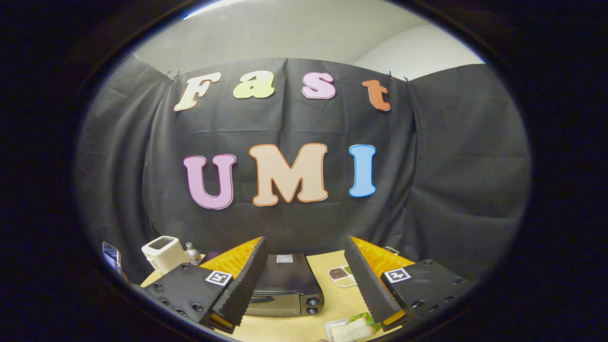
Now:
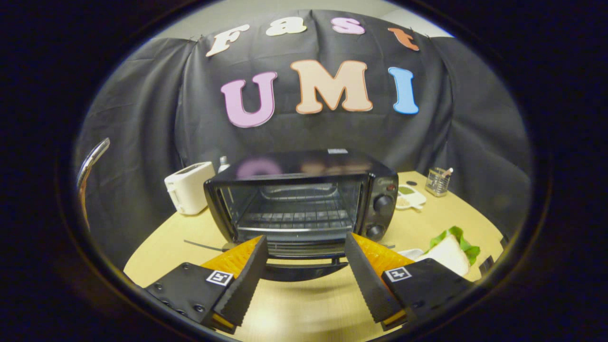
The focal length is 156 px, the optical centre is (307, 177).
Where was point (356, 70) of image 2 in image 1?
[315, 156]
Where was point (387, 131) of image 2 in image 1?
[341, 215]
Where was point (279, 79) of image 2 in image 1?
[238, 163]
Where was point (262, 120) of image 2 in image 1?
[222, 205]
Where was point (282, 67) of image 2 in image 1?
[242, 148]
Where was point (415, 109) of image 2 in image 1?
[372, 190]
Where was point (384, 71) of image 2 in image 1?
[344, 151]
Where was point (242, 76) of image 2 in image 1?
[204, 151]
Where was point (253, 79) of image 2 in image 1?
[213, 159]
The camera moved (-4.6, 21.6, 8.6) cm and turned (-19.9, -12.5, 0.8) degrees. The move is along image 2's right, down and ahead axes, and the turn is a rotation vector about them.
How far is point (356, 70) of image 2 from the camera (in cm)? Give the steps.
Same point in image 1: (315, 156)
Lens distortion: too large to triangulate
Depth ≈ 53.1 cm
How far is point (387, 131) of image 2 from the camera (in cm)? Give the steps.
Same point in image 1: (341, 215)
Lens distortion: too large to triangulate
Depth ≈ 66.3 cm
